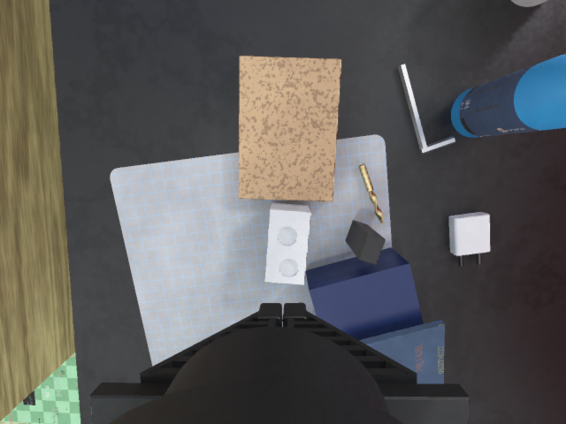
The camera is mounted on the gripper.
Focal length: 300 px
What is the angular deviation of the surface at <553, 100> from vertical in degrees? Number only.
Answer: 21
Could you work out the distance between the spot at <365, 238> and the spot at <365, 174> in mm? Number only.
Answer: 75
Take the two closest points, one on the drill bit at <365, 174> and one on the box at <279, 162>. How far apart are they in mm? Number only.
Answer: 26
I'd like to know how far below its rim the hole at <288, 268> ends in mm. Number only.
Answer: 4
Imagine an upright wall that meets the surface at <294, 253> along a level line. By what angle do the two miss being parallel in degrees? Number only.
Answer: 90
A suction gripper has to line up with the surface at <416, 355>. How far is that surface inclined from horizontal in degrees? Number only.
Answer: 21
